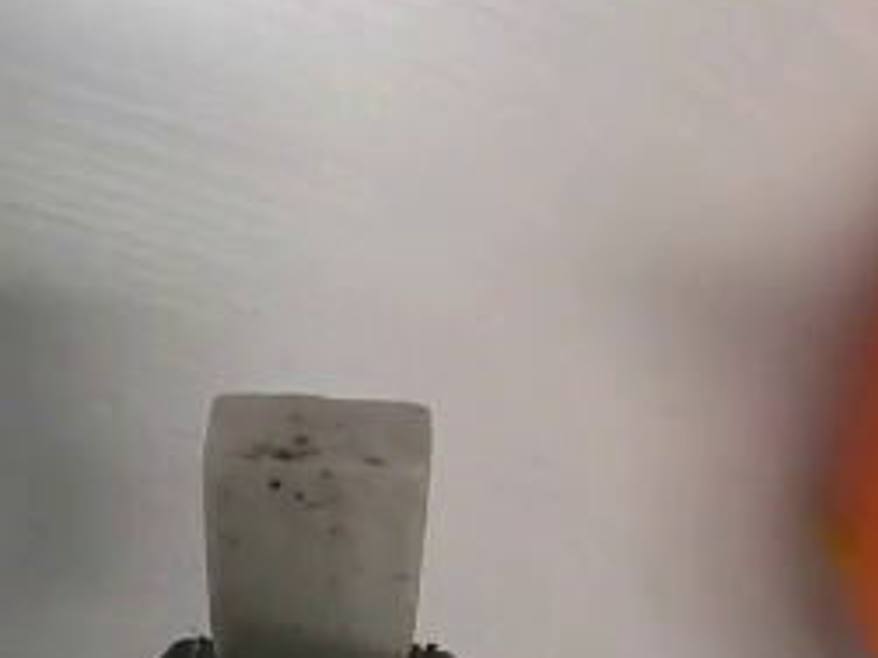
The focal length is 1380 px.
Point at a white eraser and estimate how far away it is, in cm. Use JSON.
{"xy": [316, 484], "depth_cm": 12.3}
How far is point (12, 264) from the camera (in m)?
0.208
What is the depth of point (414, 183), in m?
0.222
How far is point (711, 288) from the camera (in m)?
0.246
